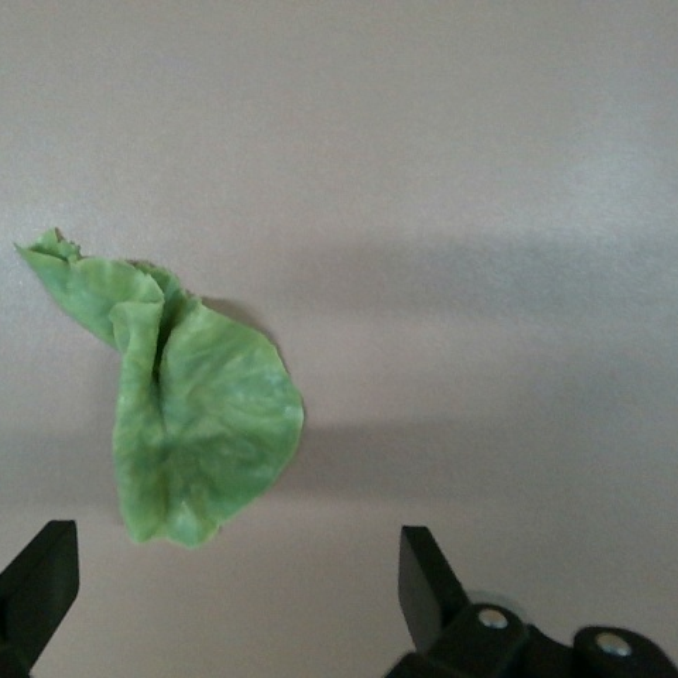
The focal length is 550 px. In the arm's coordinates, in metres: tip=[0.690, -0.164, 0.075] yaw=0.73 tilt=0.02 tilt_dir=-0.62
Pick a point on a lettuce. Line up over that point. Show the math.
Lettuce: pixel (194, 410)
Where the gripper would land: (250, 468)
Offset right in the picture ≈ -0.023 m
Offset up in the picture ≈ 0.028 m
Picture right, in the arm's axes = (cos(yaw), sin(yaw)) = (cos(0.73), sin(0.73)) = (0.745, 0.667)
Picture up, in the arm's axes = (-sin(yaw), cos(yaw)) = (-0.667, 0.745)
Move = offset right × picture right + offset up × picture up = -0.023 × (0.745, 0.667) + 0.028 × (-0.667, 0.745) = (-0.036, 0.006) m
New position = tip + move = (0.690, -0.164) + (-0.036, 0.006) = (0.654, -0.158) m
Distance to move = √((-0.036)² + 0.006²) = 0.036 m
Lined up before the move (within 0.02 m)? 0.036 ≥ 0.02, so no
